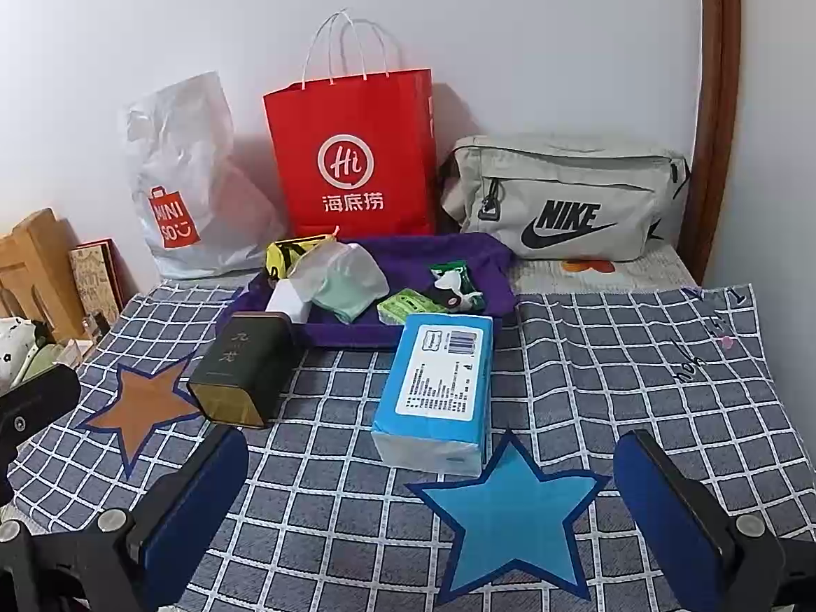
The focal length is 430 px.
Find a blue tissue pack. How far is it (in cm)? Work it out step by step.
Position in the image: (432, 412)
Opposite edges: (383, 387), (488, 396)
Size in the image = √((488 - 383)² + (396 - 387)²) = 105 px
Real size ≈ 9.1 cm
Distance = focal length · real size / size in the image = 430 · 9.1 / 105 = 37.3 cm
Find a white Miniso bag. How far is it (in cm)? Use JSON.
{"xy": [206, 220], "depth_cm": 56.8}
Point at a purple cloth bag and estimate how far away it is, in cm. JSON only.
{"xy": [405, 258], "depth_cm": 64.4}
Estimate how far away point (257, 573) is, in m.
0.281
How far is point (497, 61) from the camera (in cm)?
60.2
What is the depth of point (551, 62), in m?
0.595
